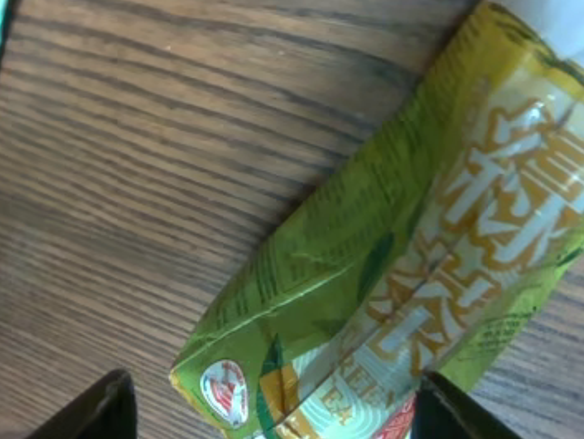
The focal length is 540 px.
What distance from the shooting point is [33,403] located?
0.202 meters

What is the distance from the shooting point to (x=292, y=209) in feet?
0.488

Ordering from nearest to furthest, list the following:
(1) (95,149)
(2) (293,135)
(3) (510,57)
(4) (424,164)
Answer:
(3) (510,57)
(4) (424,164)
(2) (293,135)
(1) (95,149)

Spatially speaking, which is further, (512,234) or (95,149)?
(95,149)

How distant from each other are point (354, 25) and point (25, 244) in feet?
0.437

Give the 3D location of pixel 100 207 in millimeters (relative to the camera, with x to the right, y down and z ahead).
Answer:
(-62, -4, 170)

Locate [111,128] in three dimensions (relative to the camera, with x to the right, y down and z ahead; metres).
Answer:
(-0.055, -0.028, 0.162)

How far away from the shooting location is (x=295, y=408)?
0.109 metres

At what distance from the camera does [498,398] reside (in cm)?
14.4

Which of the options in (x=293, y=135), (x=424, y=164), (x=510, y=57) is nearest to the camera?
(x=510, y=57)

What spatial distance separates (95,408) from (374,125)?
0.305 ft

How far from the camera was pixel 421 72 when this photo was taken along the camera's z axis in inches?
5.12

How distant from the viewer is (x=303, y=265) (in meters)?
0.121

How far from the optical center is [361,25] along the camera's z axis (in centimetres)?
13.2

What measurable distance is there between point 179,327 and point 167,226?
3.3cm

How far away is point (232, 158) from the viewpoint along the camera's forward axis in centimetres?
15.1

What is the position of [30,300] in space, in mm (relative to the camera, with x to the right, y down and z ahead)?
(-94, 29, 189)

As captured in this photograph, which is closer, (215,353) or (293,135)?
(215,353)

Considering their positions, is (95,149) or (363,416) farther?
(95,149)

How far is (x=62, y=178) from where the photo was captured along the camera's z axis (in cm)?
17.2

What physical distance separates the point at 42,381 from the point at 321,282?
13.7 cm

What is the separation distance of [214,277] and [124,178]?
42 millimetres

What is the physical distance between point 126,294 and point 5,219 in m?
0.053
